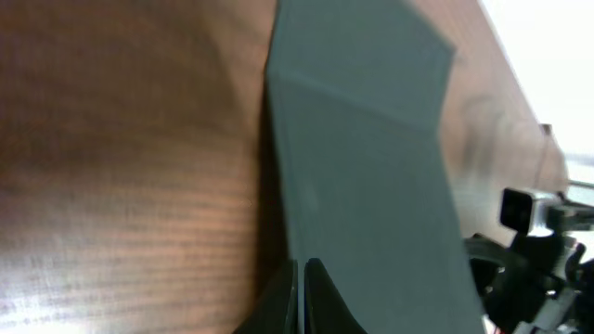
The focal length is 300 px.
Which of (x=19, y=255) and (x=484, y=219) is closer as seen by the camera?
(x=19, y=255)

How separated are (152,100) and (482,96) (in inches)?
14.57

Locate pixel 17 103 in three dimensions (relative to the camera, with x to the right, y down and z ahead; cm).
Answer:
(-7.7, -1.8, 8.1)

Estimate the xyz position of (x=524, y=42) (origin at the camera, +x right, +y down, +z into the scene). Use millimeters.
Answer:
(295, -165, 390)

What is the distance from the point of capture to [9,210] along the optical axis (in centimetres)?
8.4

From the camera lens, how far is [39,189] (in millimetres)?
88

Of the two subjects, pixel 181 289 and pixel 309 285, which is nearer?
pixel 309 285

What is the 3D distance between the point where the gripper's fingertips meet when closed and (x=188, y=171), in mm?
59

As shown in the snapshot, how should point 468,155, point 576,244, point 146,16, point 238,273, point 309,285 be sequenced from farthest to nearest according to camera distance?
point 468,155, point 576,244, point 238,273, point 146,16, point 309,285

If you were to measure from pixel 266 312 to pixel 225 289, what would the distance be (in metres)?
0.09

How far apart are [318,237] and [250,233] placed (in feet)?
0.11

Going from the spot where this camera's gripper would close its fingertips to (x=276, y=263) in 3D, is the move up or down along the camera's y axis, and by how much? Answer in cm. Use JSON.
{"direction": "down", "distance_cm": 1.9}

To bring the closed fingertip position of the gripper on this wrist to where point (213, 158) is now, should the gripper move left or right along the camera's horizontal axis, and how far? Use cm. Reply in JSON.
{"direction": "left", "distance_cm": 3.5}

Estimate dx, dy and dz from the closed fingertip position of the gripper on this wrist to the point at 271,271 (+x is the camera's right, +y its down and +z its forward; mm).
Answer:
(-14, 23, 69)

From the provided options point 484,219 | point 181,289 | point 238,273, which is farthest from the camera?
point 484,219

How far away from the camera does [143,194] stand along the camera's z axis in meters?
0.11

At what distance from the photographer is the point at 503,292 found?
274mm

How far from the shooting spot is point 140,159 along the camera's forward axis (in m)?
0.11

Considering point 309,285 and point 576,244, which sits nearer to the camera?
point 309,285

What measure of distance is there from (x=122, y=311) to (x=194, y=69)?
95 millimetres

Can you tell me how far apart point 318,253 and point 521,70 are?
1.586 feet

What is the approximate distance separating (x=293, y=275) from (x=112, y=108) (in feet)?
0.25

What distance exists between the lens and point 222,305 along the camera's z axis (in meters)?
0.14

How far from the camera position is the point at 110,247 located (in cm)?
10.5

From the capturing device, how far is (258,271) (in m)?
0.16

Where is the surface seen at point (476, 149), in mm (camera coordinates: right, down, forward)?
(224, -23, 379)

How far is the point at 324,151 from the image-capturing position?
0.523ft
